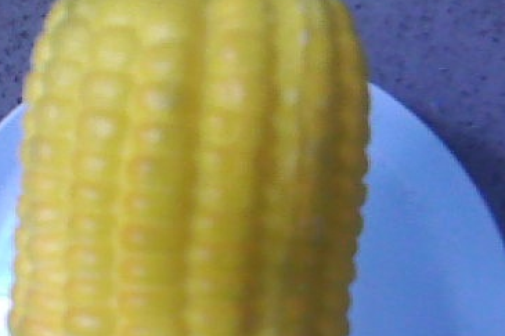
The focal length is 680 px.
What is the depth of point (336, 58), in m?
0.082
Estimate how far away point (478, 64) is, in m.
0.221
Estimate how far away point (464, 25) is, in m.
0.222
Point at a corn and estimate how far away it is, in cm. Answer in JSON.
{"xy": [197, 90], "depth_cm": 7.7}
